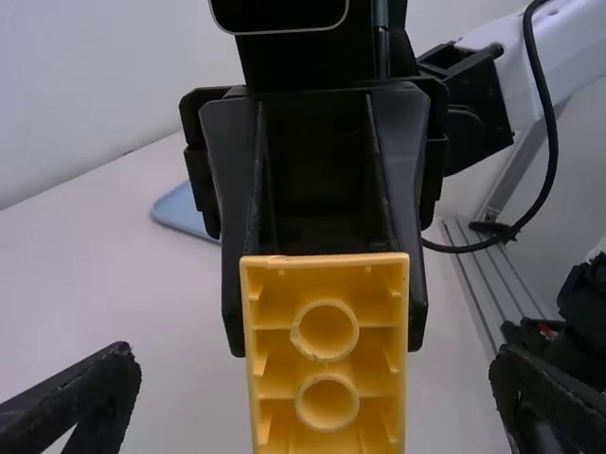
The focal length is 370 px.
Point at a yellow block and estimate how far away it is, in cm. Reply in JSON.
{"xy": [327, 316], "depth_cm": 7.3}
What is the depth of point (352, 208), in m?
0.143
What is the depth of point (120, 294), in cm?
40.7
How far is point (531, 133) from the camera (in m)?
0.739
